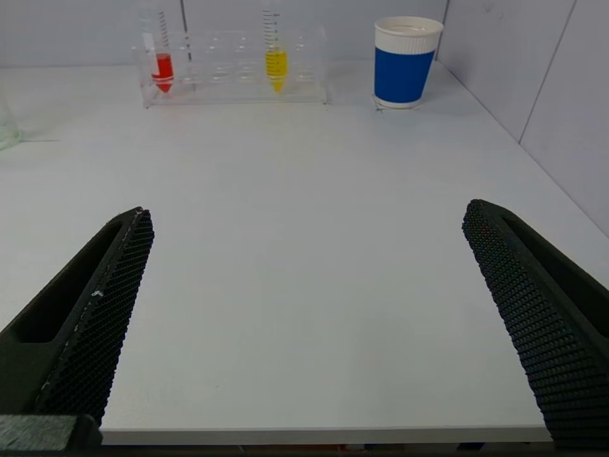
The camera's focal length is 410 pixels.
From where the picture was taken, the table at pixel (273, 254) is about 31 cm away.
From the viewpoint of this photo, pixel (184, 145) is 44 cm away.
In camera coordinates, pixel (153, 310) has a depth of 27 cm.
